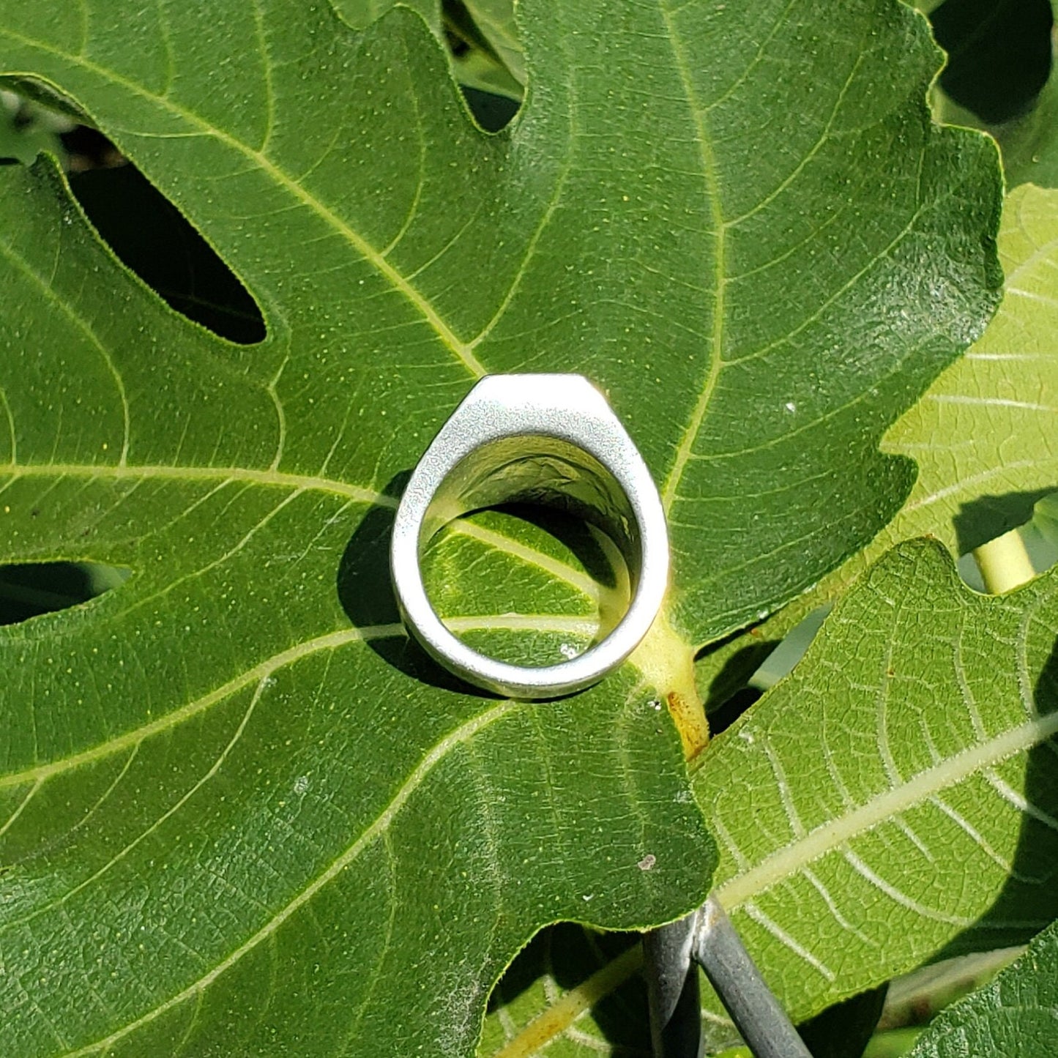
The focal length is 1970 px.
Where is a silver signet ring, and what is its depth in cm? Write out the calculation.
Position in the image: (532, 470)
Edge pixels: (529, 695), (535, 375)
Apparent span = sqrt((535 - 529)^2 + (695 - 375)^2) = 320 px
Real span: about 2.8 cm
Depth = focal length * real span / apparent span = 1970 * 2.8 / 320 = 17.2 cm
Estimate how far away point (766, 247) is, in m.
0.18
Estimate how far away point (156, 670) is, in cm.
17.7
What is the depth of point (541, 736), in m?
0.18
